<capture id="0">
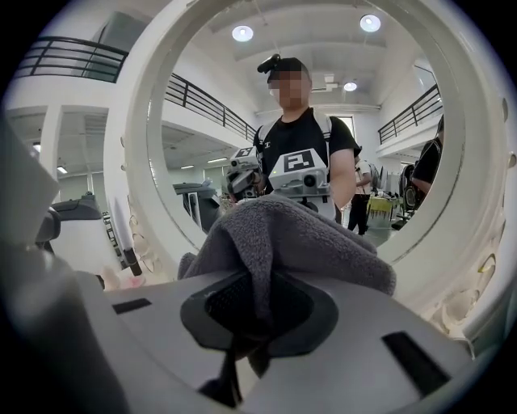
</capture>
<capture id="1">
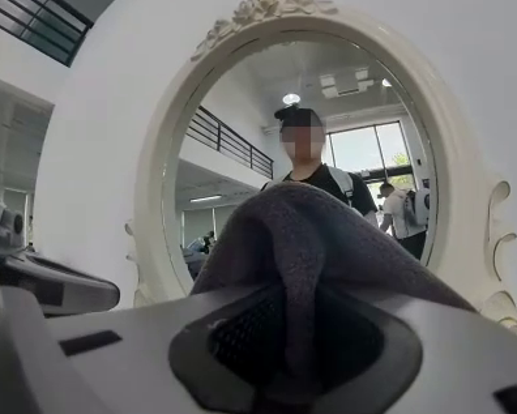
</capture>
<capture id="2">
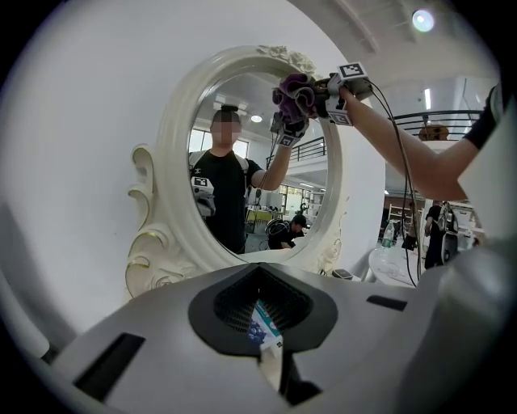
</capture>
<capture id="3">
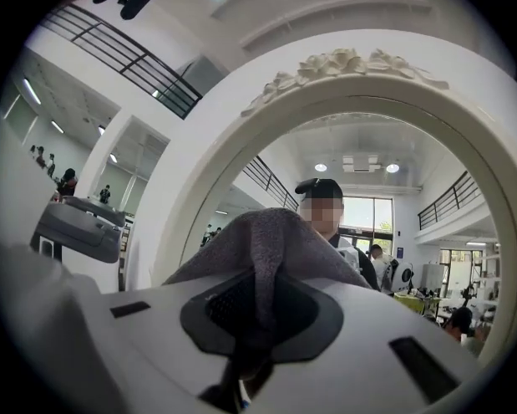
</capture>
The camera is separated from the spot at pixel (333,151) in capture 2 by 389 mm.
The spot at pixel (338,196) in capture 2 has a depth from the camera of 376 mm.
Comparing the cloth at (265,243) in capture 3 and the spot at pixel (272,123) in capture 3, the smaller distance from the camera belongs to the cloth at (265,243) in capture 3.
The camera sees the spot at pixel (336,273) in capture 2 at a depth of 401 mm.
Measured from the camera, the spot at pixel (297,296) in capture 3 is 67 mm away.
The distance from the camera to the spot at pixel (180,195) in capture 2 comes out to 167 mm.
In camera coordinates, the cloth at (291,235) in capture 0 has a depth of 93 mm.
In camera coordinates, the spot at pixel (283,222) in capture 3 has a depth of 94 mm.
